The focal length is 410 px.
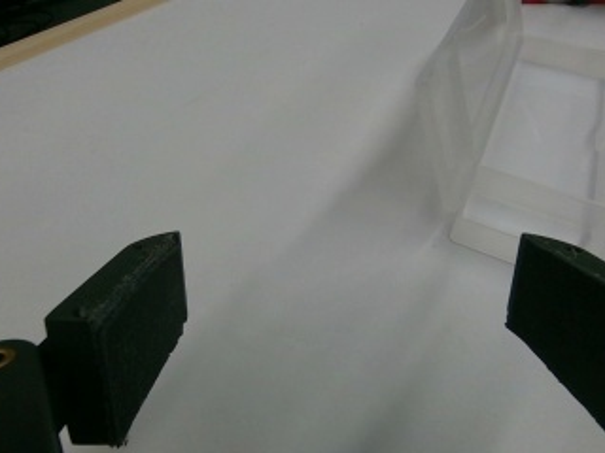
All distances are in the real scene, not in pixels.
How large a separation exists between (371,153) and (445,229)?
2.79 inches

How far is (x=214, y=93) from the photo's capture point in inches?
12.18

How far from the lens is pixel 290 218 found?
230mm

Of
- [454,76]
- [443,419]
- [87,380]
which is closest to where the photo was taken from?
[87,380]

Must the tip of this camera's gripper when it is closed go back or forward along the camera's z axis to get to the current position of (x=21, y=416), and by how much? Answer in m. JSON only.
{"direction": "back", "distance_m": 0.062}

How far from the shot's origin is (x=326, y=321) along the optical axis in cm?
19.0

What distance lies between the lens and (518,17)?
30.9 cm

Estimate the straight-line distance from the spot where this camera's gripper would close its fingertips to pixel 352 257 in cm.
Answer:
10.0

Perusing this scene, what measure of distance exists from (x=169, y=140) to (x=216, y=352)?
15.5 centimetres

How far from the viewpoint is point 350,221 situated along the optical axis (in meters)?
0.227

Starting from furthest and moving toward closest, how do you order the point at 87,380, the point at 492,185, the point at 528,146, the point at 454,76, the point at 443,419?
the point at 528,146 > the point at 492,185 > the point at 454,76 > the point at 443,419 > the point at 87,380

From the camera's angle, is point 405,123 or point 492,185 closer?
point 492,185

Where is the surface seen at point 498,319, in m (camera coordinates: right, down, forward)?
(0.091, 0.043, 0.187)

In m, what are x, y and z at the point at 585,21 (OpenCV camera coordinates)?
(0.261, -0.189, 0.370)

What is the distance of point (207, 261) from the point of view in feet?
0.700

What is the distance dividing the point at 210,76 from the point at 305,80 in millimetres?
75

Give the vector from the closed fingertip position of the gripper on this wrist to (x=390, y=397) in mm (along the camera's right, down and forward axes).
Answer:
(24, 63, 54)

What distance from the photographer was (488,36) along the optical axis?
245 mm

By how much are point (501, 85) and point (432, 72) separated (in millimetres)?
148

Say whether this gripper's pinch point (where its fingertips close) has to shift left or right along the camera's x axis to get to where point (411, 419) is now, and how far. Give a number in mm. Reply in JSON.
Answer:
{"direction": "right", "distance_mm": 31}

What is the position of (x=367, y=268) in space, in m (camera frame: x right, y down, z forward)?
(0.033, 0.022, 0.207)

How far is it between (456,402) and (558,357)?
9.5 cm

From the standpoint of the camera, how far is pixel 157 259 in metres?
0.084

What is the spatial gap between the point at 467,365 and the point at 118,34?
386 millimetres

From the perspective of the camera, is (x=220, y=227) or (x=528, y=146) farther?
(x=528, y=146)

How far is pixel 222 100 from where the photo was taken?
0.302m

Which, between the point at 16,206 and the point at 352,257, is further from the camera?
the point at 16,206
